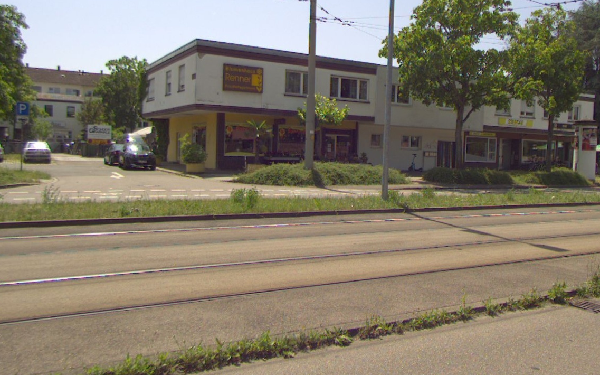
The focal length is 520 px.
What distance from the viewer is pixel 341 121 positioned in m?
35.4

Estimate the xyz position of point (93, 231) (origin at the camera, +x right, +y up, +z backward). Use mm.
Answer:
(-3261, -658, -8424)

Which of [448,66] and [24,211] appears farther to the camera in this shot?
[448,66]

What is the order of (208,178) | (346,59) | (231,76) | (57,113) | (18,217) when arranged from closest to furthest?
(18,217), (208,178), (231,76), (346,59), (57,113)

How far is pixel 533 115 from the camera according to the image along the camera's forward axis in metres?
41.7

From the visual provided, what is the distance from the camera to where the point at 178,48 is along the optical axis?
30648 millimetres

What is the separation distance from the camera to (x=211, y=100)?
2899 centimetres

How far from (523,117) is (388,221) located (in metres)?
34.7

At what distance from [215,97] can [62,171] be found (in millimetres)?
9149

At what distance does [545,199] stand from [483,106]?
24348 millimetres

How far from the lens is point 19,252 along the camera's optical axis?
6789 millimetres

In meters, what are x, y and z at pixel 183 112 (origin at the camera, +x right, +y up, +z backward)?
(-8.18, 5.15, -37.14)

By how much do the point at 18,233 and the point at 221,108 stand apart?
23.7m

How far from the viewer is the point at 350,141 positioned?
35997 mm

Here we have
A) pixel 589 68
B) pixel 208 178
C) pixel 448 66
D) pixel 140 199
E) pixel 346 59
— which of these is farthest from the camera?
pixel 589 68

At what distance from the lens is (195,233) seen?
8.59 metres

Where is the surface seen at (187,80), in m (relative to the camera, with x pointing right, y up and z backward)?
(-6.20, 5.74, -28.97)

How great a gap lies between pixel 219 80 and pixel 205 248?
22710mm

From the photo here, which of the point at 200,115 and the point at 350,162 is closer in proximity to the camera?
the point at 350,162

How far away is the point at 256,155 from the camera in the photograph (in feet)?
92.0

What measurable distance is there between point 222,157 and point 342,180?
1054cm

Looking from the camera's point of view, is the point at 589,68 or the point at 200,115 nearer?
the point at 200,115

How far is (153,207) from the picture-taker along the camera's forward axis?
10501mm
